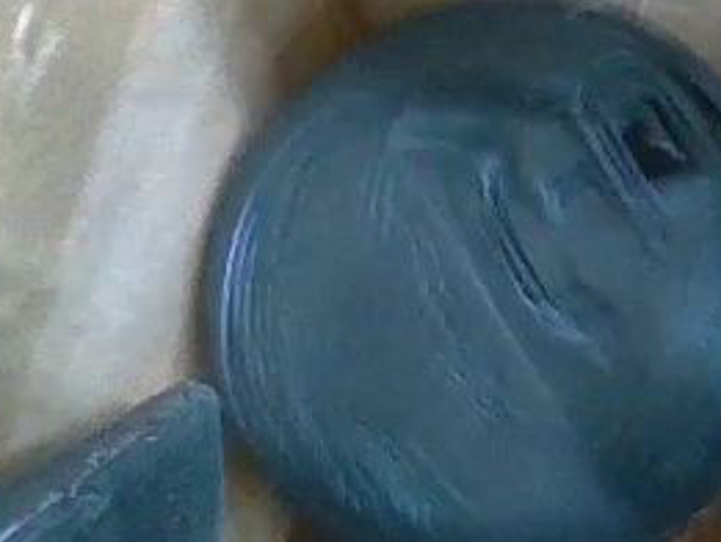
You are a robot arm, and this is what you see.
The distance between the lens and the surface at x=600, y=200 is 143 mm.
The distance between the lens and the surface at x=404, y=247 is 148 mm.
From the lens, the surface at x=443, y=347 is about 147 mm away.
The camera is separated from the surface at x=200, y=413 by 146 mm.
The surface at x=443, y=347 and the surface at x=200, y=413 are 30 mm apart.
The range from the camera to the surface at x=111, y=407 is 146 mm.
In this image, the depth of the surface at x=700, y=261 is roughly 141 mm.
